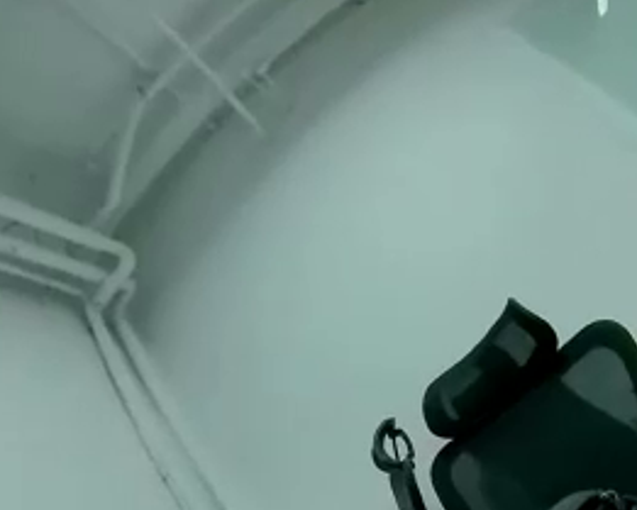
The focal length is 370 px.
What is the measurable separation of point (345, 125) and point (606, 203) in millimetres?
1503

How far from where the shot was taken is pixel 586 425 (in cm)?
45.7

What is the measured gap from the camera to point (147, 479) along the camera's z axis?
143.3 centimetres

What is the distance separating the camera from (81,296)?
6.915 ft

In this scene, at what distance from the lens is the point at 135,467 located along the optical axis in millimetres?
1451

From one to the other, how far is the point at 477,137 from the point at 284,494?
211.0 cm

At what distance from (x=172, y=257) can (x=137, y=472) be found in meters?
1.350

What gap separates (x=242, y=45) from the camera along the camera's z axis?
243.0cm

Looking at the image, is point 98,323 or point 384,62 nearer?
point 98,323

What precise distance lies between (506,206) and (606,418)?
146.0 centimetres

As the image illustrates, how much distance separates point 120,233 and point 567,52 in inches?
123.90

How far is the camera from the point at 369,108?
2.267 metres

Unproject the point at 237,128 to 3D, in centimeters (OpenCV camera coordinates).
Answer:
(-55.6, -88.1, 263.9)

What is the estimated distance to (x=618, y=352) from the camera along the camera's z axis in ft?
1.491

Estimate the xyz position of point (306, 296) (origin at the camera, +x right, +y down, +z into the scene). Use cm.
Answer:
(-6.6, 21.1, 193.4)

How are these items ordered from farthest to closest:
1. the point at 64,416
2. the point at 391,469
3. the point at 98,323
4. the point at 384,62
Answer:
the point at 384,62 > the point at 98,323 > the point at 64,416 > the point at 391,469

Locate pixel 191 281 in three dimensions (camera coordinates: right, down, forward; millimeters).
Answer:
(-772, 142, 2261)

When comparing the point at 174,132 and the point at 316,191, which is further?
the point at 174,132

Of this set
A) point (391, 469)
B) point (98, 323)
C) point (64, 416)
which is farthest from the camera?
point (98, 323)

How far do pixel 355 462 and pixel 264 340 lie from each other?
2.583 ft

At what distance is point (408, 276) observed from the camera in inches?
69.81

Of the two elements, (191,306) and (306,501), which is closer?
(306,501)

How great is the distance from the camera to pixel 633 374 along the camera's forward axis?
16.54 inches
